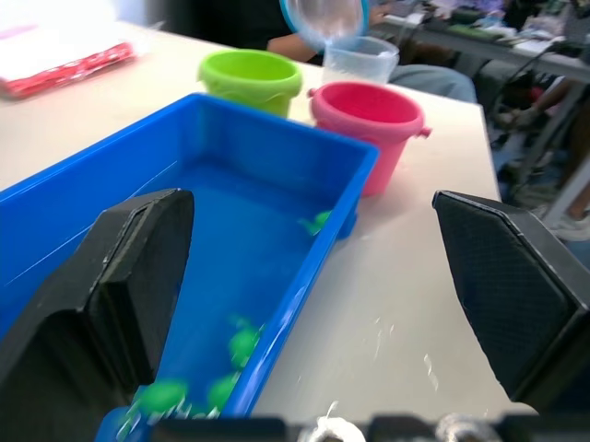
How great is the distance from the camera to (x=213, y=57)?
397 millimetres

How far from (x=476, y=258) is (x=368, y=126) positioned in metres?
0.256

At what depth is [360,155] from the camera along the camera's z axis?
309mm

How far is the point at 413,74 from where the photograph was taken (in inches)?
33.46

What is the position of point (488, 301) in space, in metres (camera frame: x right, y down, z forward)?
(0.040, 0.017, 0.073)

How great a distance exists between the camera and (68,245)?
258mm

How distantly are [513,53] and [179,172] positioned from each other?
108.0 cm

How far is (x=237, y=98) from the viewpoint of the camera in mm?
355

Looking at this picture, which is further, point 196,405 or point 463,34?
point 463,34

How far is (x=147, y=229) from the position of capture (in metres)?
0.066

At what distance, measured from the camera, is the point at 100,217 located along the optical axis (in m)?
0.068

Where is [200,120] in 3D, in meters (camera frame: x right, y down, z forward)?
(-0.091, -0.097, 0.349)

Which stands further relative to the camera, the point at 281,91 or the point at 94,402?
the point at 281,91

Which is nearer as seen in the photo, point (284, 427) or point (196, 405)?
point (284, 427)

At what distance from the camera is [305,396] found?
0.697 ft

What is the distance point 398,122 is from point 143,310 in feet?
1.190

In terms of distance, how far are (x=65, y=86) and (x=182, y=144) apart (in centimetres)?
30.7
